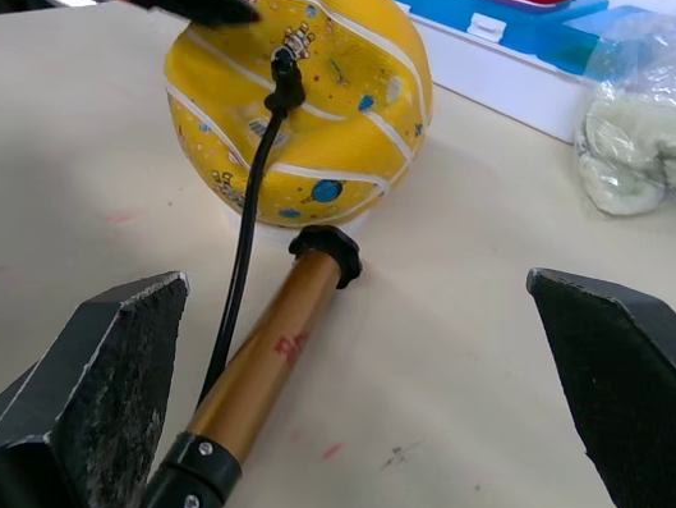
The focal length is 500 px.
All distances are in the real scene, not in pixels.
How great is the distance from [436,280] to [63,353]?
0.947 feet

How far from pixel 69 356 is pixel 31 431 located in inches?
0.43

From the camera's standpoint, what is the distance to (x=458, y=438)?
0.817 ft

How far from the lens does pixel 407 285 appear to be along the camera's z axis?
0.33 metres

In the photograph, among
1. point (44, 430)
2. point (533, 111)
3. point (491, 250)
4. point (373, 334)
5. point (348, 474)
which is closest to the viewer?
point (44, 430)

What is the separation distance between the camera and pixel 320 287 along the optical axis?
0.888 feet

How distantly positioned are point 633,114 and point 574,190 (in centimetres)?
7.3

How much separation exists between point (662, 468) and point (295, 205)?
237mm

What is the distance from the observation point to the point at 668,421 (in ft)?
0.22

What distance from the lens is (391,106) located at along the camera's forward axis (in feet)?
0.89

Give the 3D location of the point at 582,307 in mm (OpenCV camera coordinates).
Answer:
(41, 9, 87)

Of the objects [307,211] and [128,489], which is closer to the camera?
[128,489]

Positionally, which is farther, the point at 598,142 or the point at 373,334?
the point at 598,142

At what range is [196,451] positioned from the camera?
0.605ft

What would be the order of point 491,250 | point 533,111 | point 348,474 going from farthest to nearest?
1. point 533,111
2. point 491,250
3. point 348,474

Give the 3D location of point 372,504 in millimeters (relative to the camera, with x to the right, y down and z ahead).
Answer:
(15, 110, 220)

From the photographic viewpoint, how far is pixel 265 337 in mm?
234

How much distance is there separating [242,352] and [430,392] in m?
0.10

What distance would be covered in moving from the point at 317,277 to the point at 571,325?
0.19 meters

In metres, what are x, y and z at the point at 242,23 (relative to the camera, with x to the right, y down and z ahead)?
(-0.058, -0.139, 0.299)

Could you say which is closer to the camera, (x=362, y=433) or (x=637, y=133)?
(x=362, y=433)

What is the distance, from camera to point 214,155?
0.954ft

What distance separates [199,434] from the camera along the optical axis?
0.626 ft
